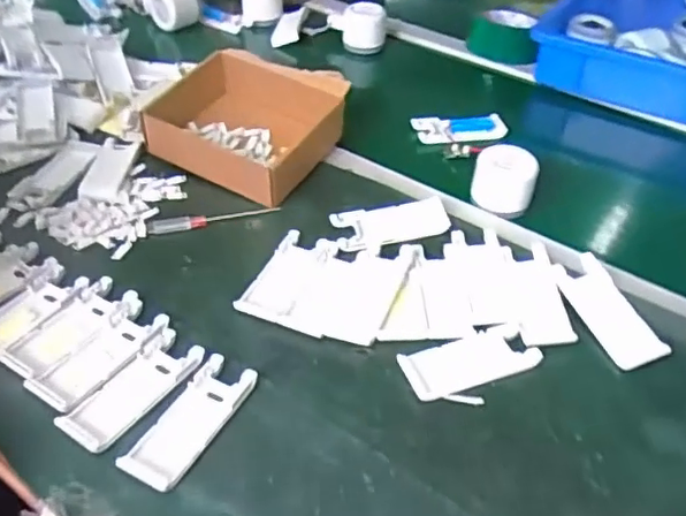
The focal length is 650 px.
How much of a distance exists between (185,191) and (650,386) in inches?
17.77

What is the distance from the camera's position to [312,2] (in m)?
0.981

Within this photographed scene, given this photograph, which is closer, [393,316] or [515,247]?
[393,316]

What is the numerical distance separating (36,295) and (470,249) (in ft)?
1.217

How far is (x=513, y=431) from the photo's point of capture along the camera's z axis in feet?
1.491

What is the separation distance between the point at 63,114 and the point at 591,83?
0.623 m

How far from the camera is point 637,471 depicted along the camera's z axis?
436 millimetres

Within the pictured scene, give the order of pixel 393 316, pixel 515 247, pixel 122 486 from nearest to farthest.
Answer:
pixel 122 486 → pixel 393 316 → pixel 515 247

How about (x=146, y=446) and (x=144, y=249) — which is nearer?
(x=146, y=446)

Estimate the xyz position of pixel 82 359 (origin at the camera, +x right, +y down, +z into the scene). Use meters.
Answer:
(-0.194, 0.076, 0.483)

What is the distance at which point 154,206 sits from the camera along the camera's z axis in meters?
0.632

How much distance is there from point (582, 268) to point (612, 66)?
353 millimetres

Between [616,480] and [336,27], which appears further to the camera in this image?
[336,27]

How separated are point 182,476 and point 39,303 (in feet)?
0.687

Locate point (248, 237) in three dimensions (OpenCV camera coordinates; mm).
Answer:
(-88, -19, 601)

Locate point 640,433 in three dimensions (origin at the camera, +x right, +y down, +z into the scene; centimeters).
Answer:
(20.9, 12.4, 45.8)

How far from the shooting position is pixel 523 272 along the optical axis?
559 mm

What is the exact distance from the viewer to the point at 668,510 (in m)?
0.416

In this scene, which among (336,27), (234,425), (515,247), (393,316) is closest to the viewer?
(234,425)

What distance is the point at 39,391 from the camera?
1.483 ft

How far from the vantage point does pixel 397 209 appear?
0.616m

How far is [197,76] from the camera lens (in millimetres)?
708

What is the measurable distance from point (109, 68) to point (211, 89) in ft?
0.463
